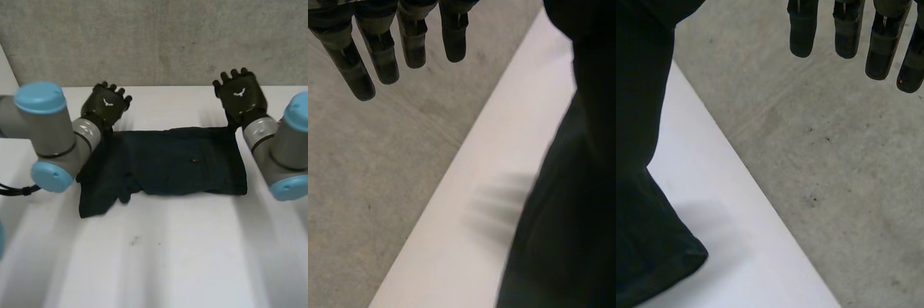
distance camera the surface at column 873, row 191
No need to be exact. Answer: About 49cm.
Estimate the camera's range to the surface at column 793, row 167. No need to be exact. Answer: It's about 55cm away.
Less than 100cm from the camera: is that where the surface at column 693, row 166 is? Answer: Yes.
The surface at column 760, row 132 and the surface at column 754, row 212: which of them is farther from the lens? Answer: My answer is the surface at column 760, row 132.
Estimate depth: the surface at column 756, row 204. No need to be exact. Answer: Close to 51cm.
